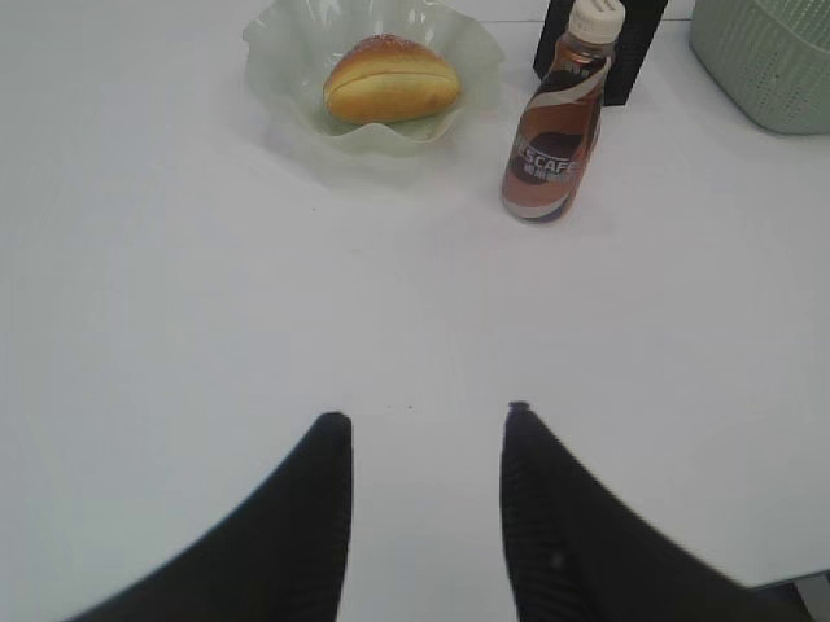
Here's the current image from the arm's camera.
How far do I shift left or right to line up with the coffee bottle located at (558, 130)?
3.6 in right

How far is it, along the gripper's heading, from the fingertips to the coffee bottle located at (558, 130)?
13.2 in

